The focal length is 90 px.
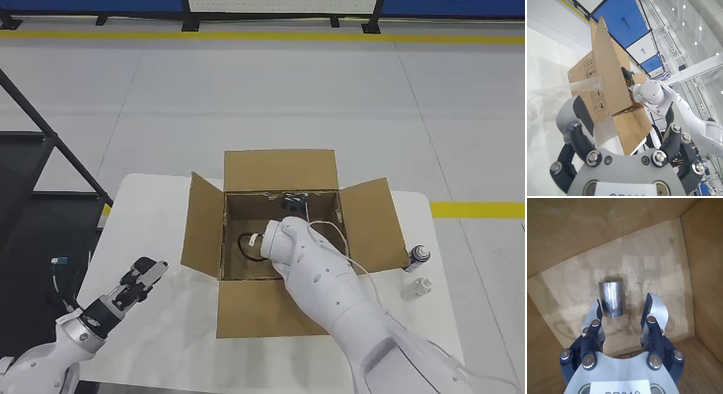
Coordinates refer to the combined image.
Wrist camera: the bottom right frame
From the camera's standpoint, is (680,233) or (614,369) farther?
(680,233)

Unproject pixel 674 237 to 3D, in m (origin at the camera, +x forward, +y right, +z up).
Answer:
(0.133, 0.077, 0.090)

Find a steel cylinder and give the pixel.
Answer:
(612, 298)

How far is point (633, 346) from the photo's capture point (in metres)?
0.19

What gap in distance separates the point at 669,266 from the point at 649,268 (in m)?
0.03

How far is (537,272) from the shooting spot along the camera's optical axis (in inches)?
5.86

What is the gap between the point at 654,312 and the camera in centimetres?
8.6

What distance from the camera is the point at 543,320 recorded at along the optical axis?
0.18m

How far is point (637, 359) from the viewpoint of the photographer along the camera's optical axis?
6.3 cm

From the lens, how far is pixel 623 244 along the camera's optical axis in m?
0.14

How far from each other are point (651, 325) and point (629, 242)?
0.406 feet

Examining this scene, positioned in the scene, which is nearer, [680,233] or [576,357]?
[576,357]

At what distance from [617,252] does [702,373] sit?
233 mm

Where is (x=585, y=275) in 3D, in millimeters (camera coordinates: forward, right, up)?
(152, -67, 33)

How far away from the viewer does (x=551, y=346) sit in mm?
173

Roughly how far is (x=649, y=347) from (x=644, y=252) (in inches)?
5.13

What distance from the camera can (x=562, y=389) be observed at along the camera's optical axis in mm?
152

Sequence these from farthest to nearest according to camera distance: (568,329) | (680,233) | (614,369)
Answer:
(568,329)
(680,233)
(614,369)
